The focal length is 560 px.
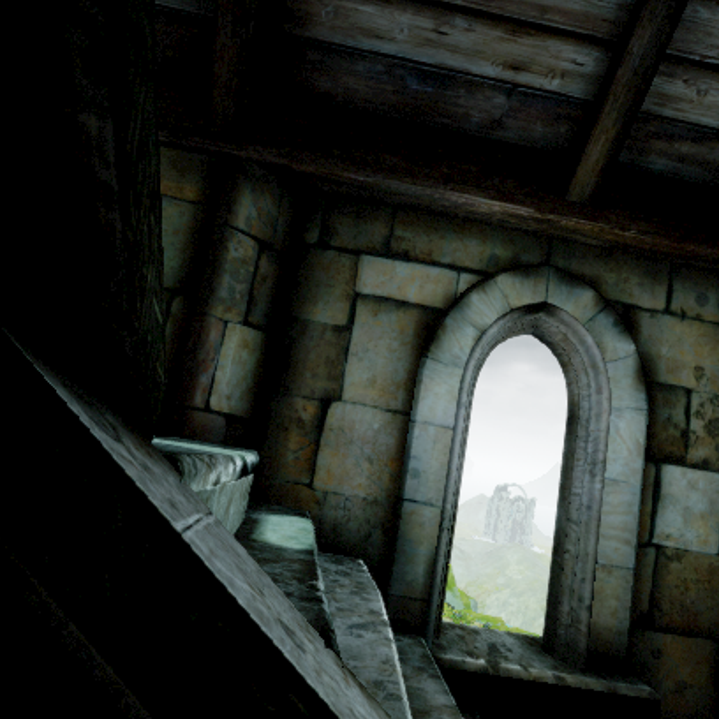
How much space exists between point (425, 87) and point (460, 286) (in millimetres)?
1073

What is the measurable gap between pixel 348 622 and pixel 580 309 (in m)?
2.20

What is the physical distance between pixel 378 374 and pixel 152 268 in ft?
7.09

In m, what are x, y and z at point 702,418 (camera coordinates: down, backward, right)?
(0.34, -3.27, 1.97)

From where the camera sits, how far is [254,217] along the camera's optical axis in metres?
2.96

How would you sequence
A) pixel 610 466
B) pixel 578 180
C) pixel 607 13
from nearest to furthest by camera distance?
pixel 607 13 → pixel 578 180 → pixel 610 466

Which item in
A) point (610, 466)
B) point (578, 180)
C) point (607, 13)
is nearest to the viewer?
point (607, 13)

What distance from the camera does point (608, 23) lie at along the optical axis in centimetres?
263

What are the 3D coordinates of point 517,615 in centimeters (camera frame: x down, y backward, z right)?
(3152, -7030, 1933)

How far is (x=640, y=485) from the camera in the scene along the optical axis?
3156 millimetres

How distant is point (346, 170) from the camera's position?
9.56 feet

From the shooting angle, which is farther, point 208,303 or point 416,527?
point 416,527

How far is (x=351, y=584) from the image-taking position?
2.42 metres

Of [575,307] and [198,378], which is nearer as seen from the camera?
[198,378]

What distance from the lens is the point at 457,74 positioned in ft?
9.20

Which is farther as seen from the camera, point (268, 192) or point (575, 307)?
point (575, 307)

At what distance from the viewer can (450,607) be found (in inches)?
1739

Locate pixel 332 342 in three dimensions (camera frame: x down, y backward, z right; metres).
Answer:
(-0.09, -3.12, -0.16)

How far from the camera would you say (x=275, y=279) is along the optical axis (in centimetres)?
308

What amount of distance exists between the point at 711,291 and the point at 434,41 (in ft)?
7.18

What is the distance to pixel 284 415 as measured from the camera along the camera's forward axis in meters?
3.04

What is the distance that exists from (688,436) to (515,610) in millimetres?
76462

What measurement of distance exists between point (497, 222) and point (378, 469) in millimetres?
1516
